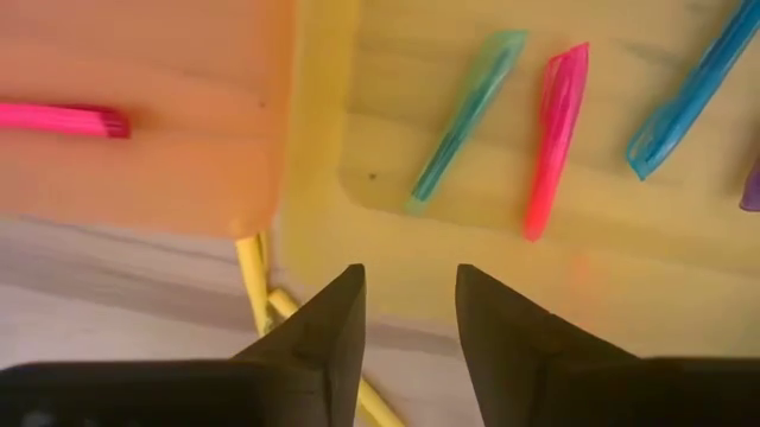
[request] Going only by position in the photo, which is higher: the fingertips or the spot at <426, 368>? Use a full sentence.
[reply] In the photo, the fingertips appear higher than the spot at <426, 368>.
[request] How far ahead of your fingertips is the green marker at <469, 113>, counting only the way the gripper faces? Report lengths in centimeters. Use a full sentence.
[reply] The approach depth from the fingertips to the green marker at <469, 113> is about 8.2 cm.
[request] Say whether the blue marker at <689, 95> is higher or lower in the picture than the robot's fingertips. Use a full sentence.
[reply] In the picture, the blue marker at <689, 95> appears higher than the robot's fingertips.
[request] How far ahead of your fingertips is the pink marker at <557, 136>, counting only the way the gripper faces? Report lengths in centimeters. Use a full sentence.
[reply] The approach depth from the fingertips to the pink marker at <557, 136> is about 7.1 cm.
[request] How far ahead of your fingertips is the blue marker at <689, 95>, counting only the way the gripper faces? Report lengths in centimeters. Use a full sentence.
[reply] The approach depth from the fingertips to the blue marker at <689, 95> is about 6.8 cm.
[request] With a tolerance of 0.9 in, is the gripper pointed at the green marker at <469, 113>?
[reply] Nope.
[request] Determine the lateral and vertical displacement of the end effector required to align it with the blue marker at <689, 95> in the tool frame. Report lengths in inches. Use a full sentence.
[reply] Aligning the claw with the blue marker at <689, 95> in the gripper's frame takes 4.7 in right and 1.9 in up.
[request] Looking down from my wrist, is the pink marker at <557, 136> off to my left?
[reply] Nope.
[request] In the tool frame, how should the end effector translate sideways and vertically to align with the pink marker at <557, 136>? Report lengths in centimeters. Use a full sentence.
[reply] In the end effector's frame, pointing the fingers straight at the pink marker at <557, 136> calls for a shift of 6.8 cm right and 3.0 cm up.
